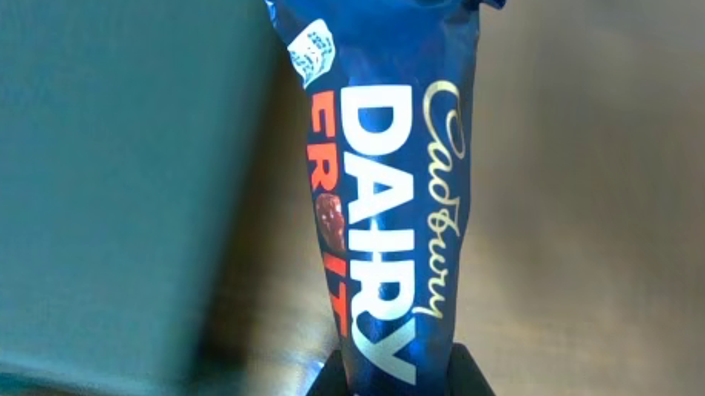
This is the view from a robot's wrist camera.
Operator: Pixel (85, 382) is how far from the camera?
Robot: Around 0.164m.
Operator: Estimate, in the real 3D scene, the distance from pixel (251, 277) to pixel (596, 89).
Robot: Around 0.194m.
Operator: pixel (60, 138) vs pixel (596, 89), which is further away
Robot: Pixel (596, 89).
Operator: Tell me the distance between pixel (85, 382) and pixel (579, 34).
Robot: Around 0.258m.
